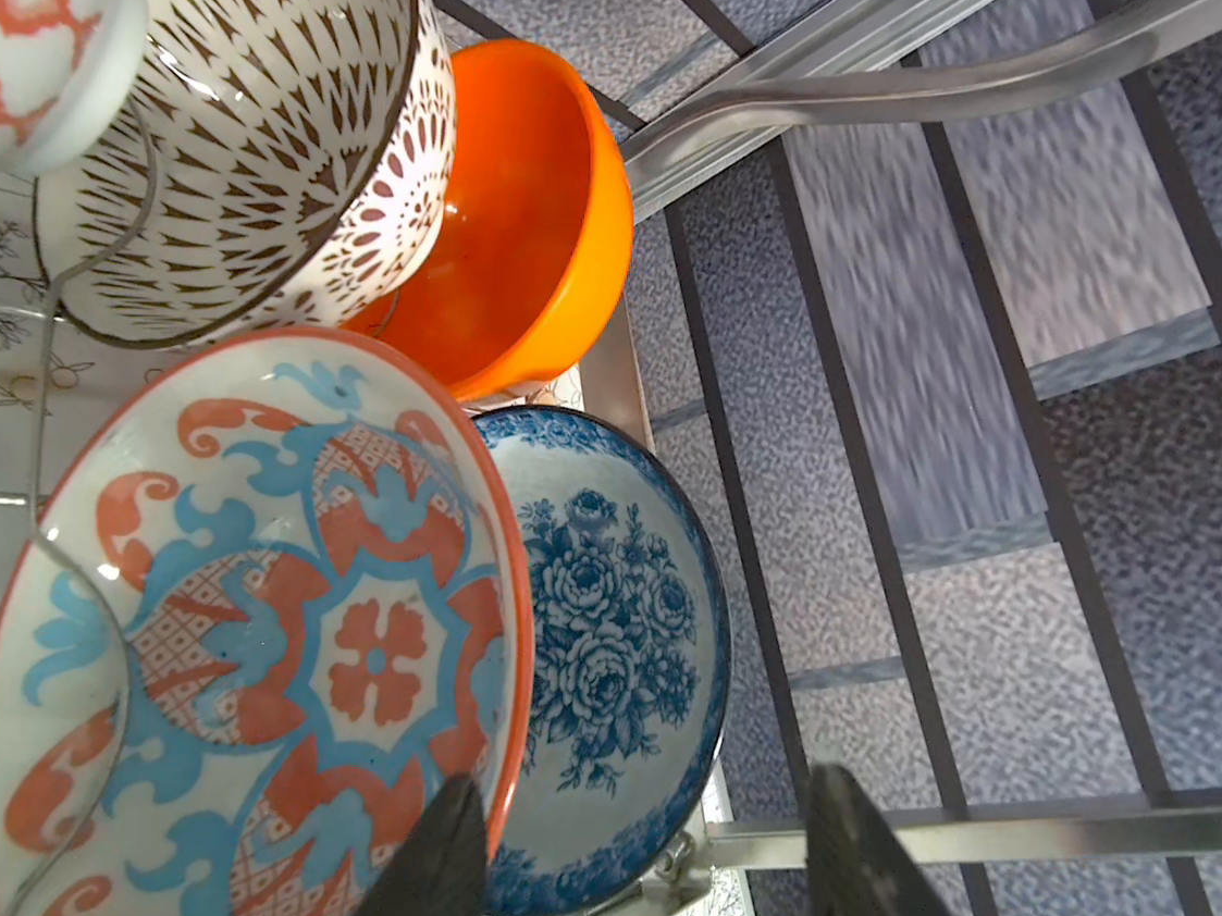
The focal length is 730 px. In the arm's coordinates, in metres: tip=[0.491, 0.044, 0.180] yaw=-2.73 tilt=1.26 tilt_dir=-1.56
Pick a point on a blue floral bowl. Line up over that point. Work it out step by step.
Blue floral bowl: at (604, 640)
Where the gripper would land: (288, 846)
Offset right in the image ≈ 0.087 m
Offset up in the image ≈ 0.058 m
Image right, in the arm's axes = (cos(yaw), sin(yaw)) = (cos(-2.73), sin(-2.73)) = (-0.916, -0.400)
Image up, in the arm's axes = (-sin(yaw), cos(yaw)) = (0.400, -0.916)
Move = offset right × image right + offset up × image up = 0.087 × (-0.916, -0.400) + 0.058 × (0.400, -0.916) = (-0.056, -0.088) m
Target = tip + move = (0.491, 0.044) + (-0.056, -0.088) = (0.435, -0.044) m
Distance to move = √((-0.056)² + (-0.088)²) = 0.104 m
Lined up to begin with (within 0.02 m)? 0.104 ≥ 0.02, so no
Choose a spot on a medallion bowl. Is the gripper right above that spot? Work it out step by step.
Medallion bowl: at (263, 640)
Where the gripper would land: (288, 846)
Offset right in the image ≈ -0.009 m
Offset up in the image ≈ 0.038 m
Image right, in the arm's axes = (cos(yaw), sin(yaw)) = (cos(-2.73), sin(-2.73)) = (-0.916, -0.400)
Image up, in the arm's axes = (-sin(yaw), cos(yaw)) = (0.400, -0.916)
Move = offset right × image right + offset up × image up = -0.009 × (-0.916, -0.400) + 0.038 × (0.400, -0.916) = (0.023, -0.031) m
Target = tip + move = (0.491, 0.044) + (0.023, -0.031) = (0.514, 0.013) m
Distance to move = √(0.023² + (-0.031)²) = 0.039 m
Lined up (within 0.02 m)? 0.039 ≥ 0.02, so no
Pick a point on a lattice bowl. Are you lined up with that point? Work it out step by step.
Lattice bowl: at (263, 120)
Where the gripper would land: (288, 846)
Offset right in the image ≈ -0.051 m
Offset up in the image ≈ 0.172 m
Image right, in the arm's axes = (cos(yaw), sin(yaw)) = (cos(-2.73), sin(-2.73)) = (-0.916, -0.400)
Image up, in the arm's axes = (-sin(yaw), cos(yaw)) = (0.400, -0.916)
Move = offset right × image right + offset up × image up = -0.051 × (-0.916, -0.400) + 0.172 × (0.400, -0.916) = (0.116, -0.137) m
Target = tip + move = (0.491, 0.044) + (0.116, -0.137) = (0.607, -0.093) m
Distance to move = √(0.116² + (-0.137)²) = 0.180 m
Lined up (within 0.02 m)? 0.180 ≥ 0.02, so no
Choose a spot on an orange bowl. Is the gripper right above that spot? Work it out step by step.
Orange bowl: at (535, 221)
Where the gripper would land: (288, 846)
Offset right in the image ≈ 0.027 m
Offset up in the image ≈ 0.172 m
Image right, in the arm's axes = (cos(yaw), sin(yaw)) = (cos(-2.73), sin(-2.73)) = (-0.916, -0.400)
Image up, in the arm's axes = (-sin(yaw), cos(yaw)) = (0.400, -0.916)
Move = offset right × image right + offset up × image up = 0.027 × (-0.916, -0.400) + 0.172 × (0.400, -0.916) = (0.044, -0.168) m
Target = tip + move = (0.491, 0.044) + (0.044, -0.168) = (0.535, -0.124) m
Distance to move = √(0.044² + (-0.168)²) = 0.174 m
Lined up (within 0.02 m)? 0.174 ≥ 0.02, so no
